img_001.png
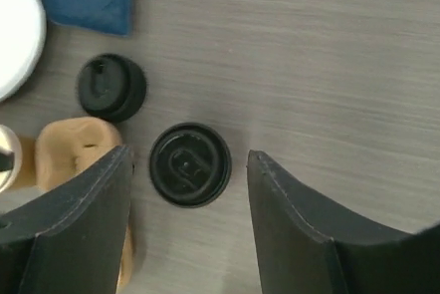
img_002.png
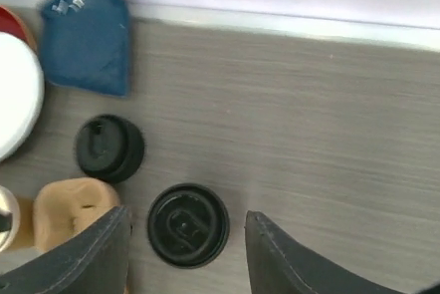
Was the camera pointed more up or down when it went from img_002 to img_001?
down
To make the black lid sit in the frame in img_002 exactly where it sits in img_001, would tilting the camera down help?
yes
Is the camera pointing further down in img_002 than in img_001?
no
